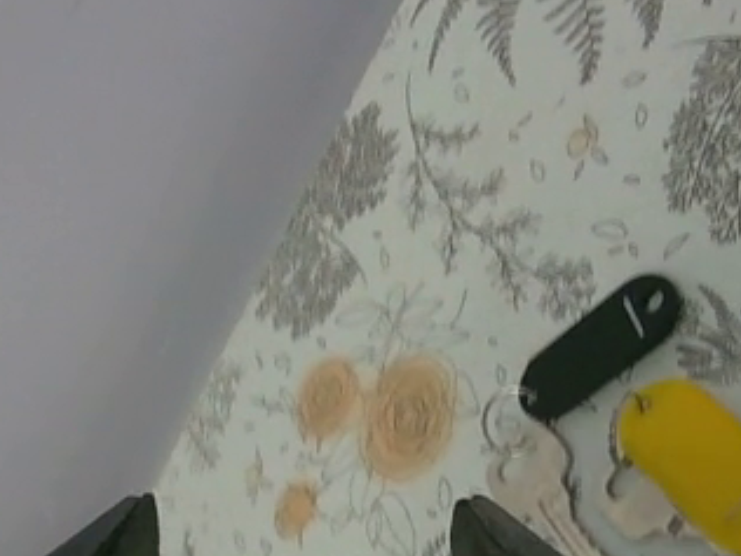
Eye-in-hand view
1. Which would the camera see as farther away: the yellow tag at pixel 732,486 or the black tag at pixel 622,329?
black tag
